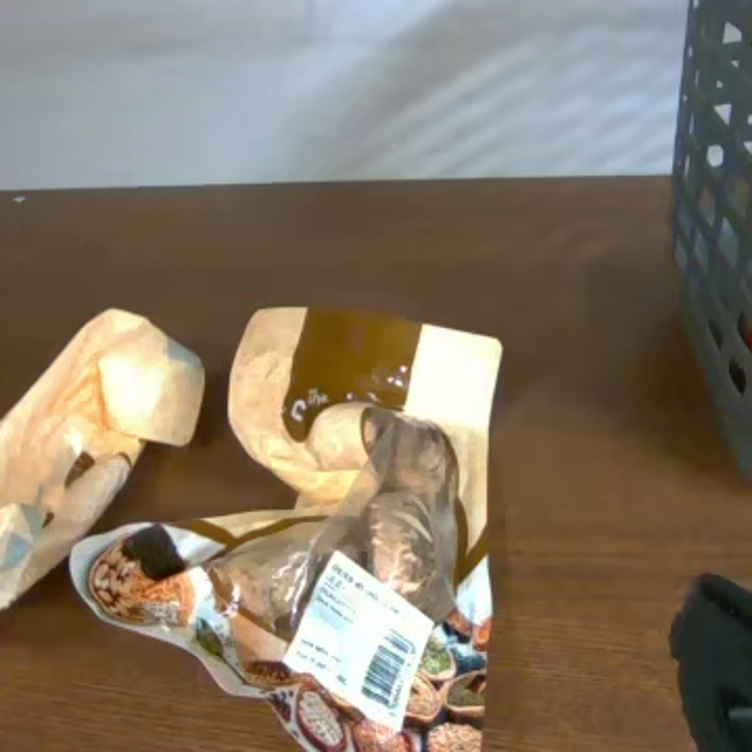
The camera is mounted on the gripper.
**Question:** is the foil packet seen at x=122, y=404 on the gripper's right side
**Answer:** No.

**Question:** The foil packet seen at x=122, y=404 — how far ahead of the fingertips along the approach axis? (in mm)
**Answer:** Around 222 mm.

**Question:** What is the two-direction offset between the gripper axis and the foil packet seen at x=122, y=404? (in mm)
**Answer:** 107 mm left, 86 mm down.

